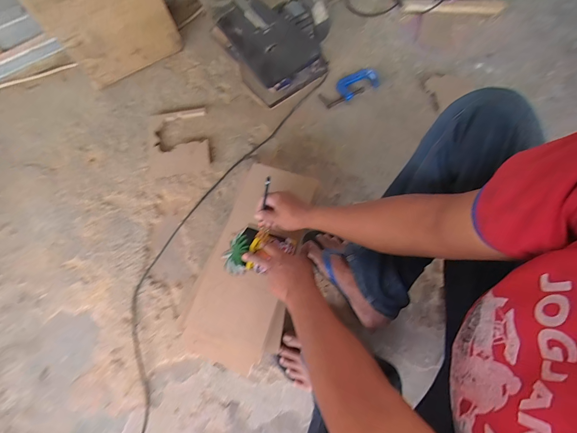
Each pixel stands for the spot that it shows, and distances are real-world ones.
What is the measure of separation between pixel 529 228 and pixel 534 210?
0.02 metres

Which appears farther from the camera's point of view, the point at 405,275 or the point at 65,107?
the point at 65,107

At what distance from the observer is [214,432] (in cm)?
60.8

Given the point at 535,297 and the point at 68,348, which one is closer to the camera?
the point at 535,297

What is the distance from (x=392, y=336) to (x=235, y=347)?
0.36 m

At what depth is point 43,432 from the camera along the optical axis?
0.62m

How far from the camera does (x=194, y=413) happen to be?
0.62m

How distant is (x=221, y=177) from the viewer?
817 mm

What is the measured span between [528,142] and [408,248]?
0.22m

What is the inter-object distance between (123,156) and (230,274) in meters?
0.53

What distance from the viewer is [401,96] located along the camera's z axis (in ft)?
2.87

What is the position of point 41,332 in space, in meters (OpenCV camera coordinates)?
(-0.602, 0.282, 0.685)

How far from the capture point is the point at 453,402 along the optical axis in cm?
29.9

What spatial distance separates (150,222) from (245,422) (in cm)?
54.3

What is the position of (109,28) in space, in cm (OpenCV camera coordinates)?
(-53.7, -56.5, 84.4)

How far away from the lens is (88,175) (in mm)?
829

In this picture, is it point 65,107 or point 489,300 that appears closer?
point 489,300

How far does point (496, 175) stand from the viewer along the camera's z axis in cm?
30.5

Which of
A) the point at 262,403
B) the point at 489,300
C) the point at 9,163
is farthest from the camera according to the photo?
the point at 9,163

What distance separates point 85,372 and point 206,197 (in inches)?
19.84

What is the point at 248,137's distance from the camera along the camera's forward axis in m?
0.86

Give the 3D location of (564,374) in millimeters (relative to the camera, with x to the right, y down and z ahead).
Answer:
(192, 110, 196)

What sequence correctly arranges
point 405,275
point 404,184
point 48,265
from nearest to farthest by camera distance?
point 404,184 → point 405,275 → point 48,265
